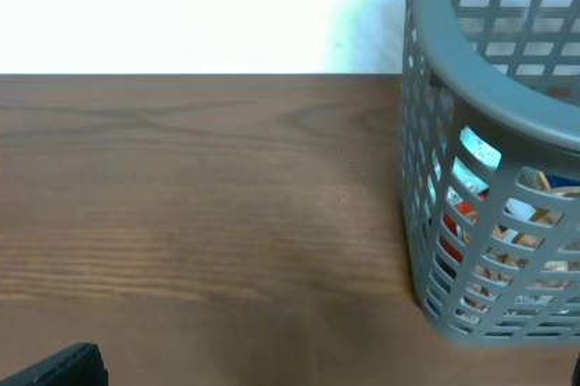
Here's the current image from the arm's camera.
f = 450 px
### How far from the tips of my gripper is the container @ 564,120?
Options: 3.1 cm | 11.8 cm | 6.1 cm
11.8 cm

